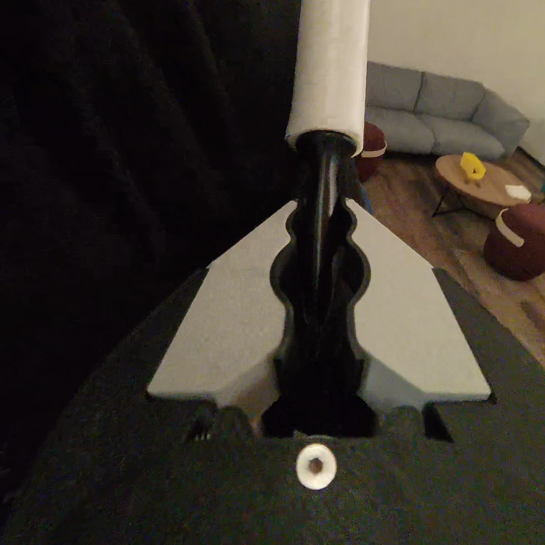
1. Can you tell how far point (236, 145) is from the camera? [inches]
5.0 inches
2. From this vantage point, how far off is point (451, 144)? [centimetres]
298.3 centimetres
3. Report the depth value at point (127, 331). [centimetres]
16.5 centimetres
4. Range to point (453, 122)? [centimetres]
333.5 centimetres
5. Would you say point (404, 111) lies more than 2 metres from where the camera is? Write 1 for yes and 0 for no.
1
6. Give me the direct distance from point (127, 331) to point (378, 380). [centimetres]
12.7 centimetres
